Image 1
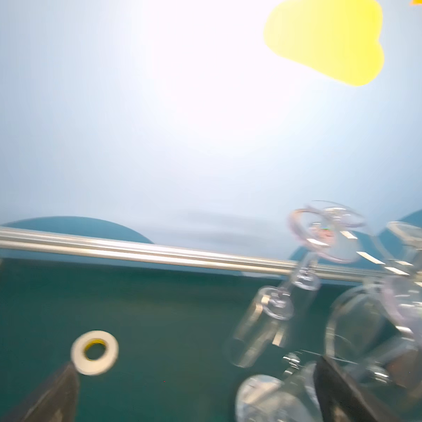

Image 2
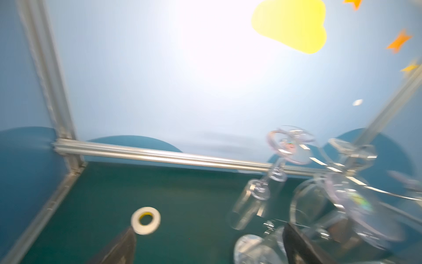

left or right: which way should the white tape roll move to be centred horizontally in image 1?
Right
